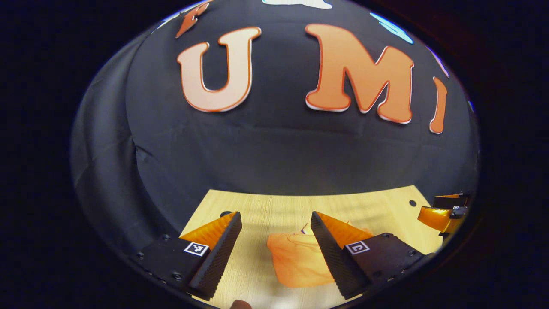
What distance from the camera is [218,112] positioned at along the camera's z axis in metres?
0.36

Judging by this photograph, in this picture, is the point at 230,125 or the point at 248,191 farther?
the point at 248,191

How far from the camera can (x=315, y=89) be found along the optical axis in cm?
28.8

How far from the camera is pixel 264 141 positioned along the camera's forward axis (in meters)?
0.40

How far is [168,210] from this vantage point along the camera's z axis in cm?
49.0

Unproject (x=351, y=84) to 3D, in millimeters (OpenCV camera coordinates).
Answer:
(189, -206, 253)

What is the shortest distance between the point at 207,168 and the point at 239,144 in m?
0.19

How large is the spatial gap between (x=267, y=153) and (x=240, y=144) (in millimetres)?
89

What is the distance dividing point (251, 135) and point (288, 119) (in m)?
0.12

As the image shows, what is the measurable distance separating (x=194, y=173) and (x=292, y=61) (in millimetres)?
555

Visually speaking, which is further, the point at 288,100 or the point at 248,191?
the point at 248,191

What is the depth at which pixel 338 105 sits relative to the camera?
29.9cm

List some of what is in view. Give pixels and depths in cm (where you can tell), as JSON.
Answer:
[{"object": "folded orange shirt", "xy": [296, 262]}, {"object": "table", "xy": [257, 206], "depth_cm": 53.6}, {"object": "small square black-and-white marker", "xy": [196, 248], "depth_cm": 6.1}]

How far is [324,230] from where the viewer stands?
10.3 centimetres

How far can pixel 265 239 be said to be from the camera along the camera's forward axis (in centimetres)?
38.5

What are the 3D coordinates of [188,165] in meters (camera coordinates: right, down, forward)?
(-0.345, 0.032, 0.470)

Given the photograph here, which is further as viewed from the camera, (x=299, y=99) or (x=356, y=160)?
(x=356, y=160)

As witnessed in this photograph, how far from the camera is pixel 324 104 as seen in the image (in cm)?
30.5
